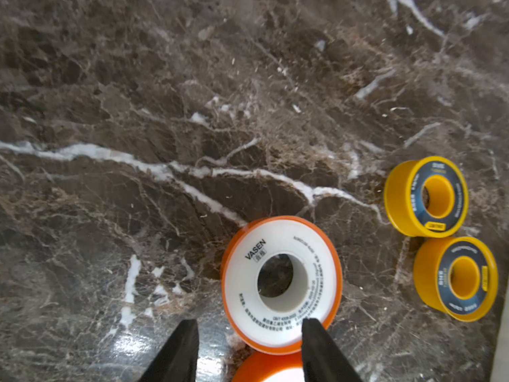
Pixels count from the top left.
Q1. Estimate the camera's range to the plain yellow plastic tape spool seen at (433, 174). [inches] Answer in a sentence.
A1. The z-distance from the camera to the plain yellow plastic tape spool seen at (433, 174) is 6.3 inches.

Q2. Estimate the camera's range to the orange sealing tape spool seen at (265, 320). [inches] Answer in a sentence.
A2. The z-distance from the camera to the orange sealing tape spool seen at (265, 320) is 5.2 inches.

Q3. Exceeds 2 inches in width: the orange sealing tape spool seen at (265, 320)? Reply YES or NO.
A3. YES

